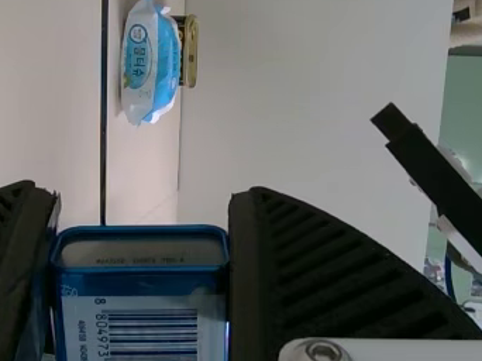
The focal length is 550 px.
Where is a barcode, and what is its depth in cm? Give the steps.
Location: (154, 341)
Opposite edges: (112, 357), (198, 357)
Apparent size = 198 - 112 = 86 px
Actual size ≈ 1.8 cm
Distance = focal length · actual size / apparent size = 550 · 1.8 / 86 = 11.5 cm
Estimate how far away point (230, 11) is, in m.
0.852
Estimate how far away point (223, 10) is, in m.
0.855
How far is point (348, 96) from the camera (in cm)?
82.4
